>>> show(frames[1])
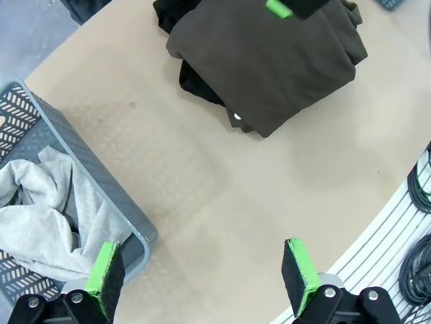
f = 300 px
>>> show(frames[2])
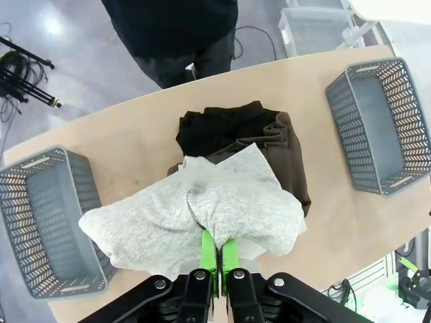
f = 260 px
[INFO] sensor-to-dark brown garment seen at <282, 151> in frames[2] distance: 0.40 metres
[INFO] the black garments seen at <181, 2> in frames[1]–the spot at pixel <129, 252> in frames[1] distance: 0.38 metres
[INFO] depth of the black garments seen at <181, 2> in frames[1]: 0.40 metres
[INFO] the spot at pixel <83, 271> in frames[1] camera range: 0.36 metres
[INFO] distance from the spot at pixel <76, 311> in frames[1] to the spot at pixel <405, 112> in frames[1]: 0.57 metres
